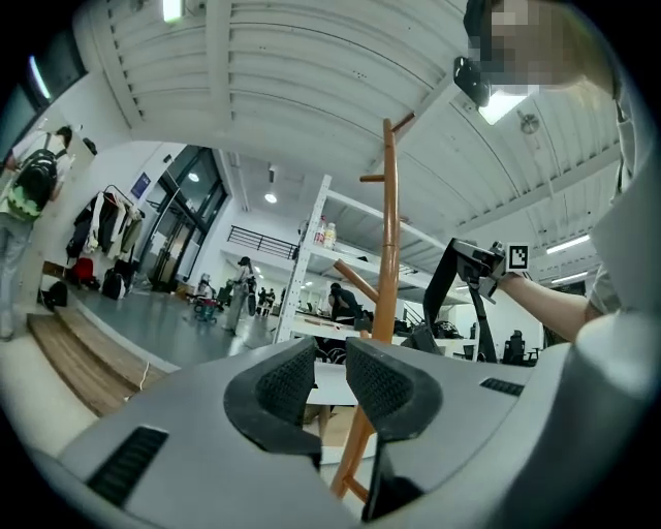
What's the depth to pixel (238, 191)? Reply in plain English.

The depth is 5.63 m.

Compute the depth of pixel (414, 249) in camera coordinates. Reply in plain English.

The depth is 1.44 m.

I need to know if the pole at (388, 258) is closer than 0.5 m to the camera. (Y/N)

Y

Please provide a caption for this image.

A gripper with dark textured jaws faces a wooden coat stand in a spacious indoor workspace.

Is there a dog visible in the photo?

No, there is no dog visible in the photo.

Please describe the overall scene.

This wide-angle view shows a large indoor space with a high white ceiling, white shelving and several people. A wooden stand with pegs rises in front of a gripper, and a person on the right holds another device bearing a black-and-white square marker. On the left, clothes hang on a rack near a glass door, and a person wearing a backpack stands by wooden steps.

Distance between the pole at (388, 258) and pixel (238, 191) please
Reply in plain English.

Best guess: 7.31 m.

